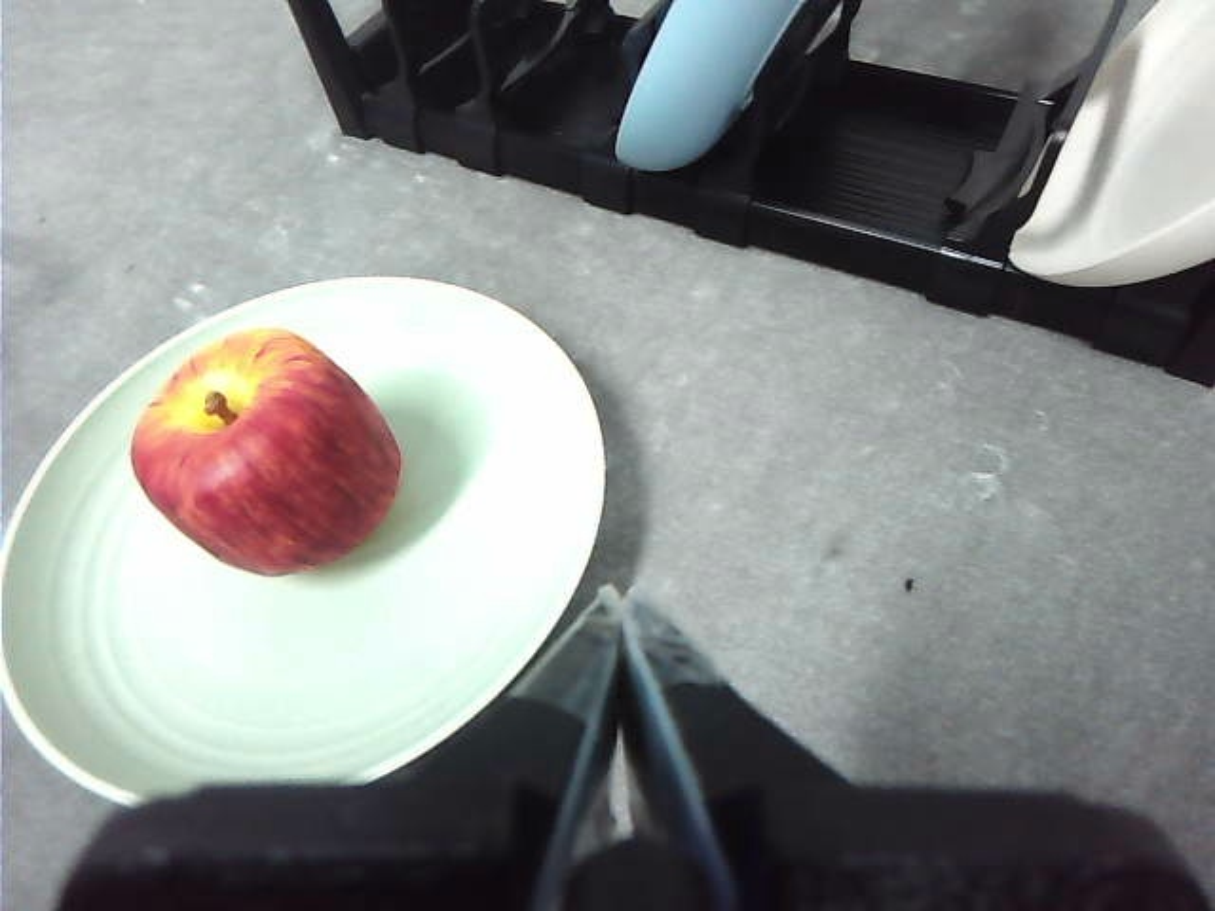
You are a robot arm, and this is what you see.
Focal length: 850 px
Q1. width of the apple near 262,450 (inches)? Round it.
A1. Approximately 3 in.

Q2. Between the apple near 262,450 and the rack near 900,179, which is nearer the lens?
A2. The apple.

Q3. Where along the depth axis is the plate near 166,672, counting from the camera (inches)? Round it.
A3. Approximately 10 in.

